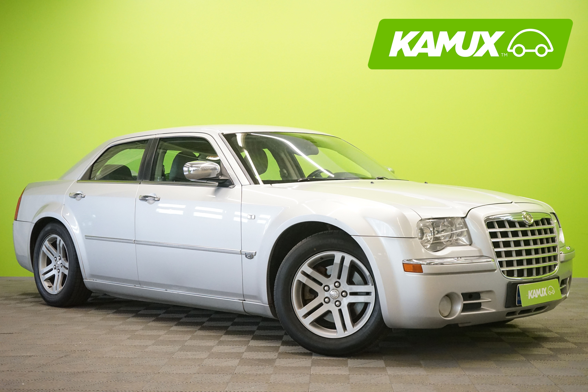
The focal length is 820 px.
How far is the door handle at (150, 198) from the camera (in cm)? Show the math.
Edges: (138, 198), (160, 198)
Real size across the line of sight ≈ 15.0 cm
Apparent size = 160 - 138 = 22 px
Depth = focal length × real size / apparent size = 820 × 15.0 / 22 = 559.1 cm
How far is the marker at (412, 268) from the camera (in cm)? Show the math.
Edges: (403, 267), (422, 268)
Real size across the line of sight ≈ 9.9 cm
Apparent size = √((422 - 403)² + (268 - 267)²) = 19 px
Depth = focal length × real size / apparent size = 820 × 9.9 / 19 = 427.3 cm
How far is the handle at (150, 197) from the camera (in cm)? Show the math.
Edges: (138, 198), (160, 198)
Real size across the line of sight ≈ 15.2 cm
Apparent size = 160 - 138 = 22 px
Depth = focal length × real size / apparent size = 820 × 15.2 / 22 = 566.5 cm
